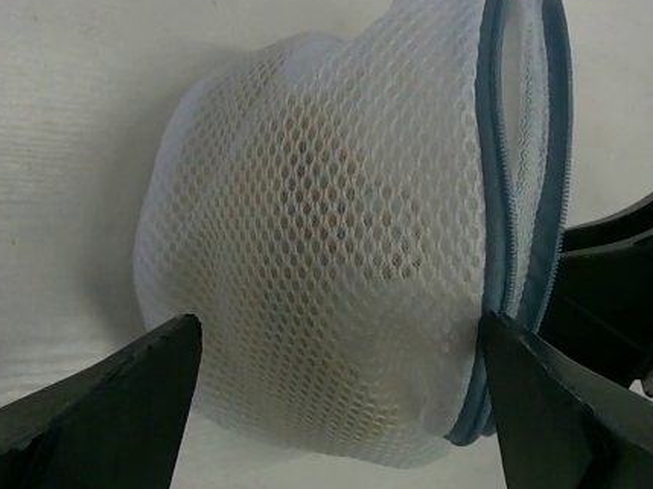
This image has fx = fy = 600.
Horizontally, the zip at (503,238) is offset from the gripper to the right.
